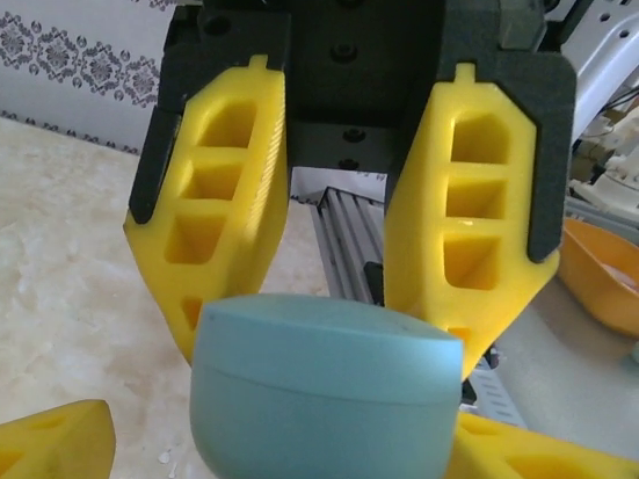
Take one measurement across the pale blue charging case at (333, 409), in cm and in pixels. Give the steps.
Physical size ≈ 3.6 cm
Endpoints: (191, 388), (455, 427)
Size in pixels = √((455 − 191)² + (427 − 388)²) = 267 px
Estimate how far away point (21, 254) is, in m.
0.387
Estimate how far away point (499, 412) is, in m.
0.414
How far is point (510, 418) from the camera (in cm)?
41.3
